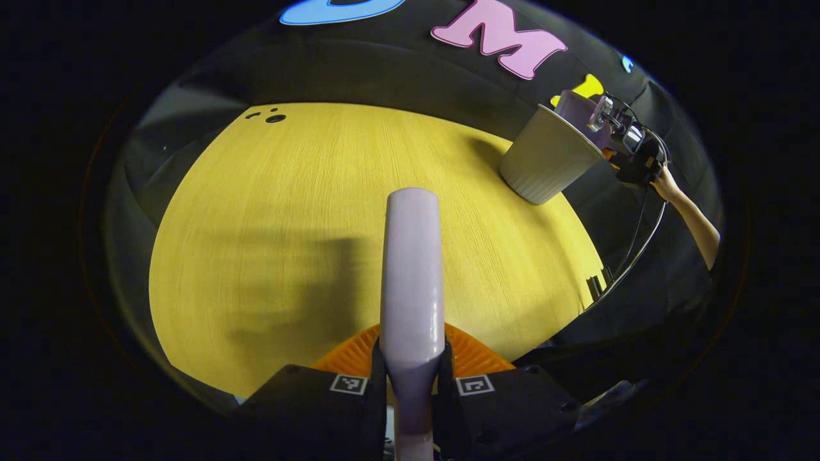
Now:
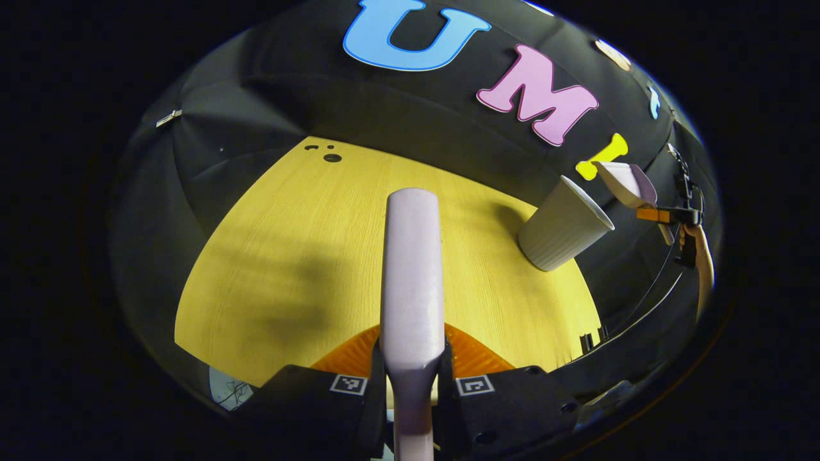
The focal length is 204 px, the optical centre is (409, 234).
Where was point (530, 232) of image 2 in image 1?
[511, 165]
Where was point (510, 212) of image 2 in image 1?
[486, 145]
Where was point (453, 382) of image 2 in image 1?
on the gripper
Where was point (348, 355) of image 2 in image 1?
on the gripper
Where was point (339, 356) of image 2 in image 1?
on the gripper
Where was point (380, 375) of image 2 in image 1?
on the gripper
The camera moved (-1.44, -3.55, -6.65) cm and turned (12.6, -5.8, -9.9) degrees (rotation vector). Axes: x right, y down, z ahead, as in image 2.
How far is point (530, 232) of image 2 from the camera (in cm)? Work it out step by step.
Match in image 1: (511, 165)
Lens distortion: too large to triangulate
Estimated depth ≈ 41.3 cm
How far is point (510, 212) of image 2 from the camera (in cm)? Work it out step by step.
Match in image 1: (486, 145)
Lens distortion: too large to triangulate
Estimated depth ≈ 56.8 cm
